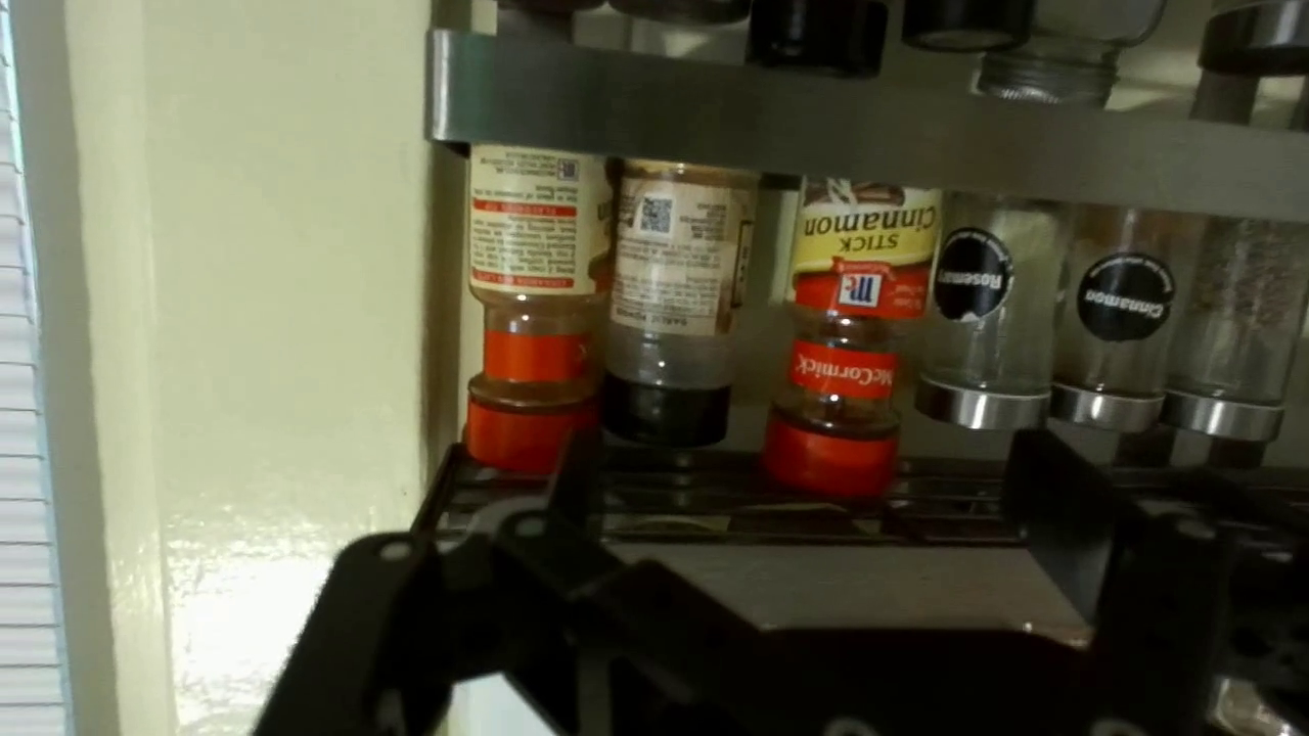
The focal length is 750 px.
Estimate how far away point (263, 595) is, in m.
0.265
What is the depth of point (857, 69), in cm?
23.0
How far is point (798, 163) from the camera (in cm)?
18.7
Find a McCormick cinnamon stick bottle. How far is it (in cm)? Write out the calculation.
Position in the image: (538, 190)
Opposite edges: (485, 308), (604, 310)
Apparent size = √((604 − 485)² + (310 − 308)²) = 119 px
Real size ≈ 3.7 cm
Depth = focal length × real size ÷ apparent size = 750 × 3.7 ÷ 119 = 23.3 cm
